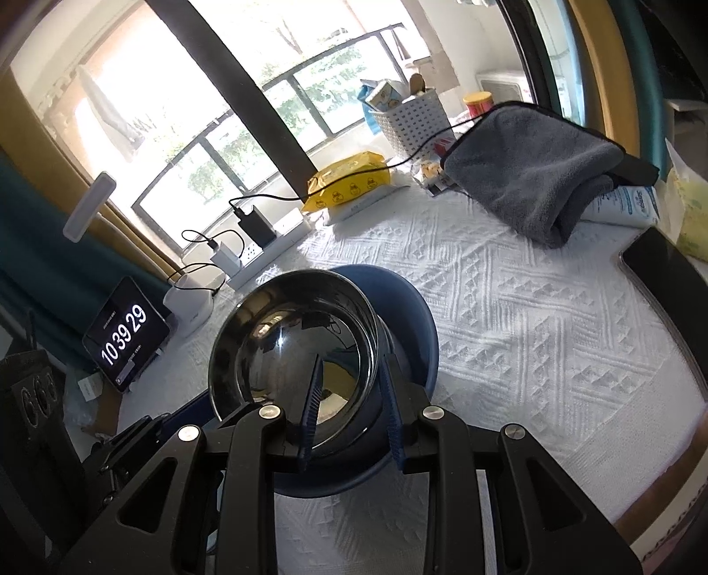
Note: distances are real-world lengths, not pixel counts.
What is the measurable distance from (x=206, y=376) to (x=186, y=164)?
1.891m

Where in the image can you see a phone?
(664,270)

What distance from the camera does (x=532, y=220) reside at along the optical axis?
0.663 ft

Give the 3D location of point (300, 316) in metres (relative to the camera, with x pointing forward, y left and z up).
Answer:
(0.177, 0.033, -0.018)

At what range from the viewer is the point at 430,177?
0.348 metres

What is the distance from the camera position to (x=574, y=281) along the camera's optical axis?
6.87 inches

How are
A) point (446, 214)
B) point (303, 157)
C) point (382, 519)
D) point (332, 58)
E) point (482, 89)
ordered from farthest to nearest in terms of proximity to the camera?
point (482, 89) > point (332, 58) > point (303, 157) > point (446, 214) > point (382, 519)

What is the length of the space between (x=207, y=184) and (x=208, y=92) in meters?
0.716

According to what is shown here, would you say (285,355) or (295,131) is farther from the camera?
(295,131)

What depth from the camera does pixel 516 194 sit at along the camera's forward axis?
0.778 feet

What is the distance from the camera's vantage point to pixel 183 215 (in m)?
1.820

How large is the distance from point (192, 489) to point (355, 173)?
406 mm

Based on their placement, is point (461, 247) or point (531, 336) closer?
point (531, 336)

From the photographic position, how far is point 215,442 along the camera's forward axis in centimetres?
6.7

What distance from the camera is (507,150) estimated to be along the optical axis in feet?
0.868

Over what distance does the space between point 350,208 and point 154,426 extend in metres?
0.383

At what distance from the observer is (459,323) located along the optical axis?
0.220 meters

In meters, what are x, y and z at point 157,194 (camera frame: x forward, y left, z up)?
(1.621, 1.484, 0.727)
